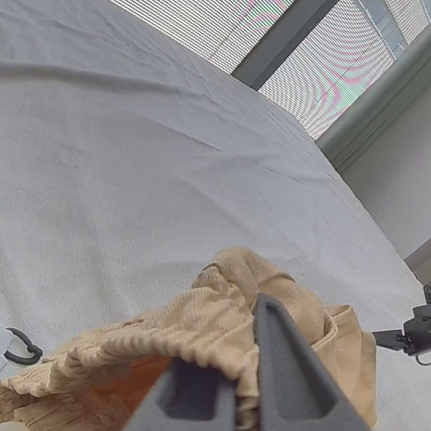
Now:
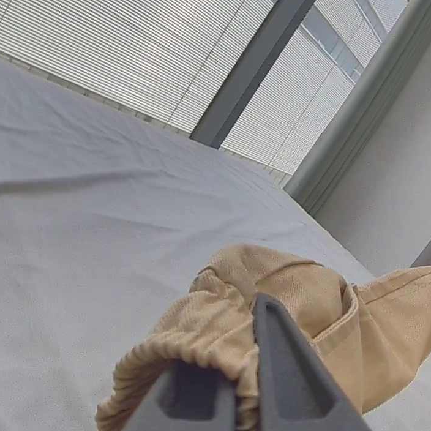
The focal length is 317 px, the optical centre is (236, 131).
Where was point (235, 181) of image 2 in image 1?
[271, 123]
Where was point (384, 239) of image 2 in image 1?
[400, 216]
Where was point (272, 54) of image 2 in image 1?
[321, 9]
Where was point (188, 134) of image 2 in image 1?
[227, 74]
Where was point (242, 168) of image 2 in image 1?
[278, 113]
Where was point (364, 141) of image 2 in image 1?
[397, 115]
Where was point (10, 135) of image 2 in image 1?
[62, 35]
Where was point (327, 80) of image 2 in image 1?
[369, 50]
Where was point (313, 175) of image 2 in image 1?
[343, 137]
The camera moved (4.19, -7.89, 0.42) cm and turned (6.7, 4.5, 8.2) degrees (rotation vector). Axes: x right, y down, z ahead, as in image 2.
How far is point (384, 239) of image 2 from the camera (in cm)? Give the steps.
Same point in image 1: (400, 216)
Lens distortion: too large to triangulate
Depth ≈ 190.5 cm
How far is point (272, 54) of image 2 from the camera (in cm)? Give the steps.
Same point in image 1: (321, 9)
Lens distortion: too large to triangulate
Depth ≈ 150.1 cm
